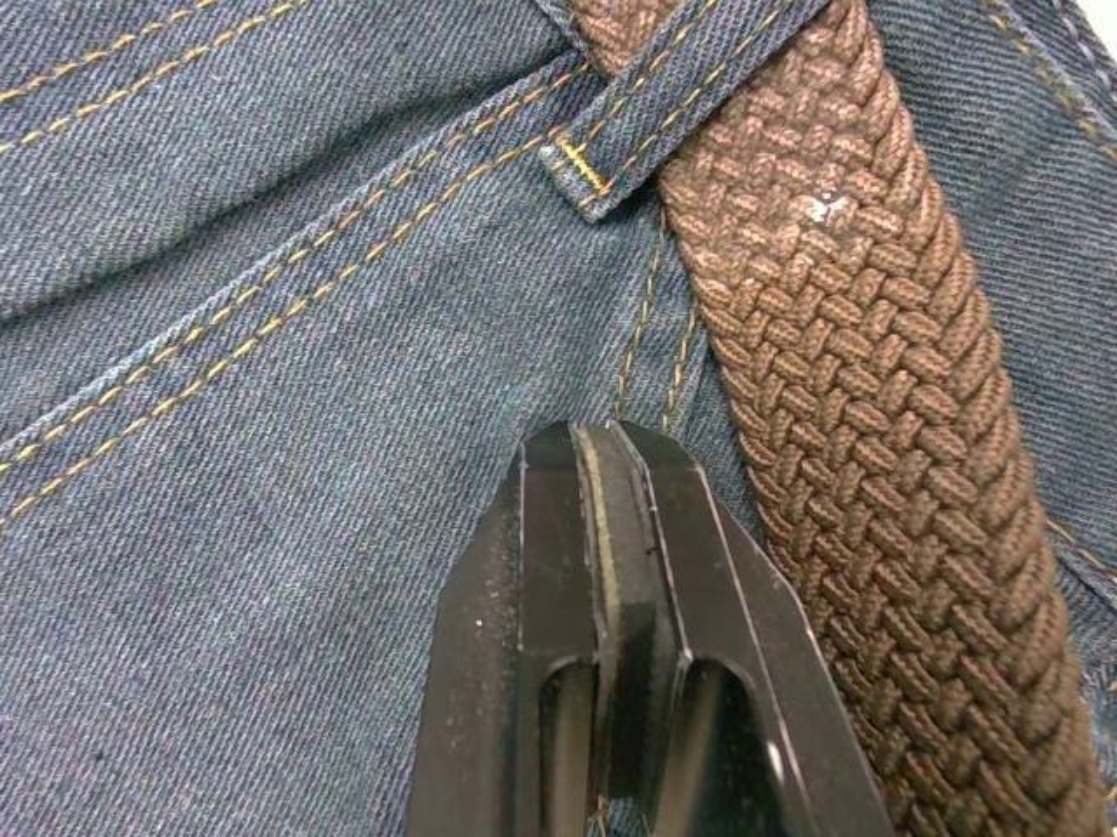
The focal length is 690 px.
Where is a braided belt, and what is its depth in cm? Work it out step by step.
Pixel: (854, 384)
Opposite edges: (752, 484), (1012, 405)
Span in pixels = sqrt((1012 - 752)^2 + (484 - 405)^2) = 272 px
Actual span ≈ 3.1 cm
Depth = focal length * actual span / span in pixels = 690 * 3.1 / 272 = 7.9 cm
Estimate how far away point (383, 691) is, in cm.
9.5
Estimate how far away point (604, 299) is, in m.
0.097
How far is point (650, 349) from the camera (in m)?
0.096
